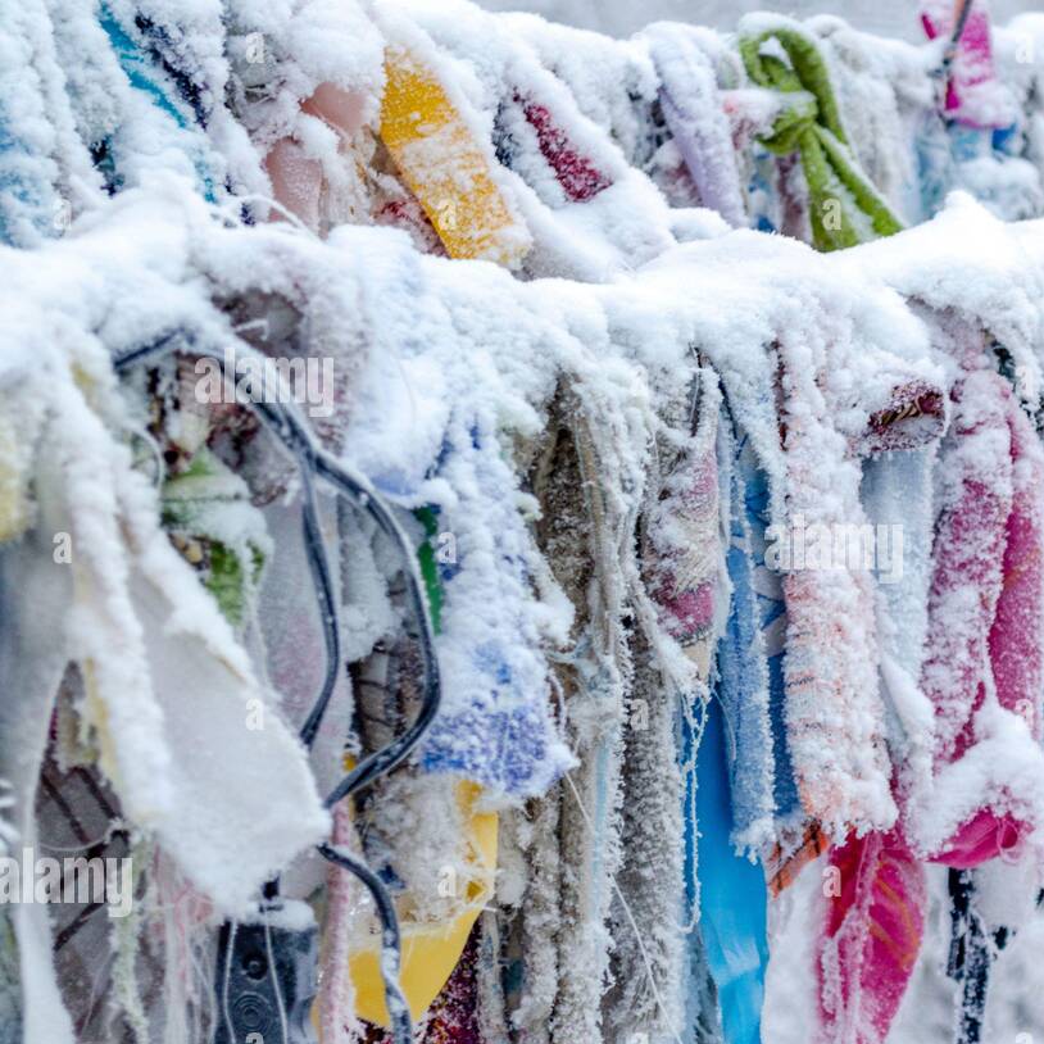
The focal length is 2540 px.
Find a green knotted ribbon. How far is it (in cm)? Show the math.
Pixel: (816, 140)
Opposite edges: (767, 31), (861, 240)
Size in the image = √((861 − 767)² + (240 − 31)²) = 229 px
Physical size ≈ 13.1 cm
Depth = focal length × physical size / size in the image = 2540 × 13.1 / 229 = 145.3 cm
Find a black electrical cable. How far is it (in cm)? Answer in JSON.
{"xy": [327, 616], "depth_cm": 92.8}
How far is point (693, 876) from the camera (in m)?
1.096
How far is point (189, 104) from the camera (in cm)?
110.6
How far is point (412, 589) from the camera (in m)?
0.940
